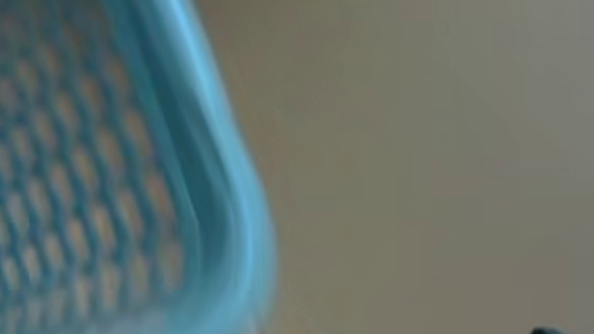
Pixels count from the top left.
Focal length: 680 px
**Tell which is farther away: the surface at (126,87) or the surface at (263,9).**
the surface at (263,9)

**need distance the surface at (126,87) to the surface at (17,282)
A rough figure will do. Write numbers in words.**
fifteen centimetres

**distance camera the surface at (414,70)
A rough figure will do. Write numbers in words.**
fifty-seven centimetres

**Can you tell me whether the surface at (410,311) or the surface at (17,282) is closer to the camera?**
the surface at (17,282)

**Guess how far the surface at (68,49) is from the lens. A rough figure will do. Write numbers in words.**
thirty-six centimetres

**Checking: how far is the surface at (435,11) from my camera right now? A rough figure will do. Write numbers in words.**
fifty-six centimetres

